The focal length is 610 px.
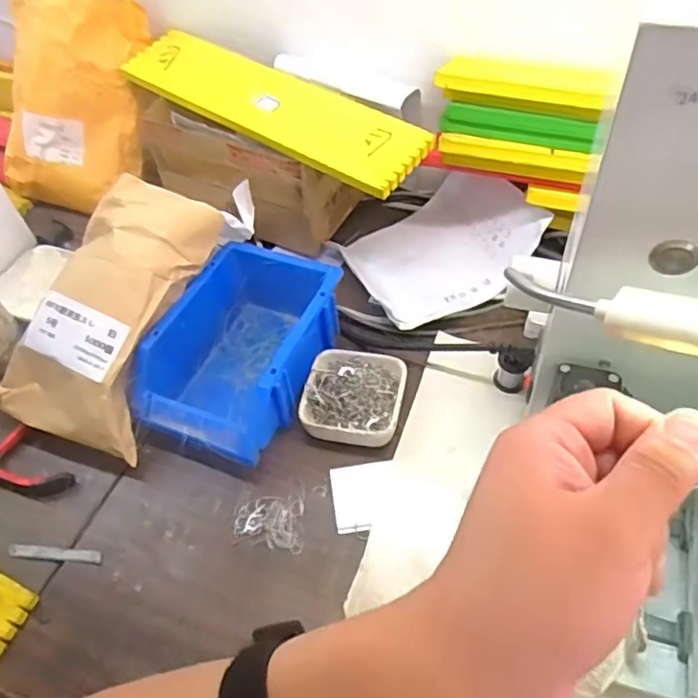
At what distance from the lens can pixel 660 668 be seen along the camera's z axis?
14.70 inches

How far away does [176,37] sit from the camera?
66.6 cm

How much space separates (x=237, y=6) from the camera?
2.029 feet

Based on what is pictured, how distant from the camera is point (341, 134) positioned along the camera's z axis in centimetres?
54.9

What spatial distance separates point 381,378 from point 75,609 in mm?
292

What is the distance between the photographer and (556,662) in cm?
19.3

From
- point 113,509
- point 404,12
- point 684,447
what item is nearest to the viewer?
point 684,447

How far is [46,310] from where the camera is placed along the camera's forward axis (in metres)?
0.503

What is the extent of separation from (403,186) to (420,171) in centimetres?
2.6

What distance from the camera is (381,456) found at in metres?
0.501

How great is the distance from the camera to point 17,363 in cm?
51.4

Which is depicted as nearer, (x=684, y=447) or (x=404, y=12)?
(x=684, y=447)

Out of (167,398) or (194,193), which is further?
(194,193)

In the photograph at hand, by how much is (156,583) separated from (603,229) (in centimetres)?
38.4

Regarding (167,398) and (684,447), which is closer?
(684,447)

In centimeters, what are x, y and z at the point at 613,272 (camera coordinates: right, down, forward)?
(13.4, -3.8, 30.9)

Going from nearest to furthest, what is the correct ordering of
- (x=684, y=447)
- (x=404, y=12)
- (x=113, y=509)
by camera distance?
(x=684, y=447), (x=113, y=509), (x=404, y=12)

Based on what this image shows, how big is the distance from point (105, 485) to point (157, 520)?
0.204ft

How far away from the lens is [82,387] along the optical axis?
486 mm

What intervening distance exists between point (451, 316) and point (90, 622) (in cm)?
38.9

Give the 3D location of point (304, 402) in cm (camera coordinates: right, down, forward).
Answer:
(-3.7, 4.5, 51.2)

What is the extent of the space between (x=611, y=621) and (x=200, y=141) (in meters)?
0.549

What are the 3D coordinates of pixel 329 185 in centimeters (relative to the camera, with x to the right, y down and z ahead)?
(-2.0, -16.5, 61.4)
